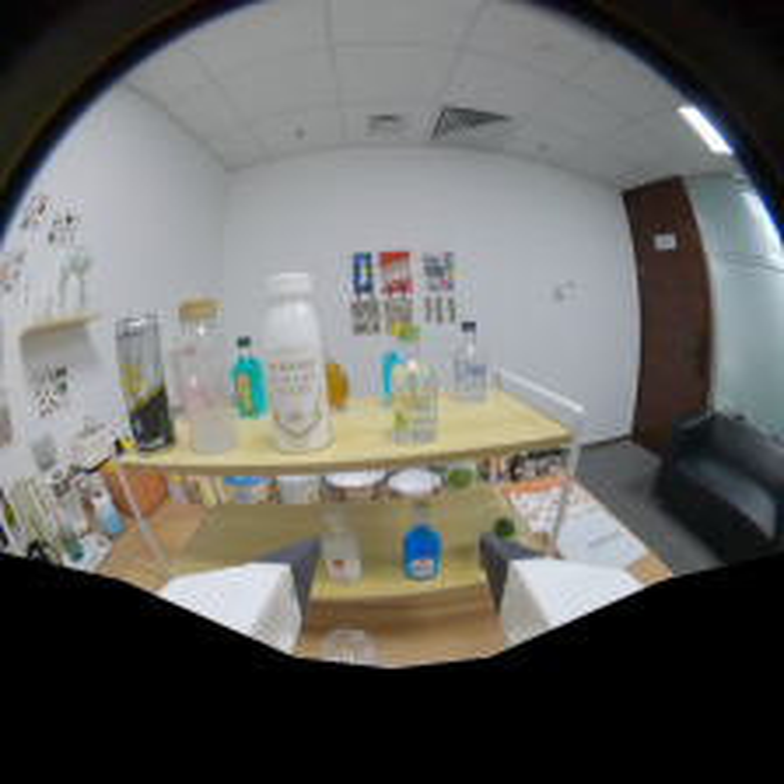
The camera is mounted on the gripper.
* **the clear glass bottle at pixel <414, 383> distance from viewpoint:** 24.4 centimetres
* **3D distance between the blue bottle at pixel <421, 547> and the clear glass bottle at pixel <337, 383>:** 20.6 centimetres
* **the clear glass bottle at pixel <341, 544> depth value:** 28.0 centimetres
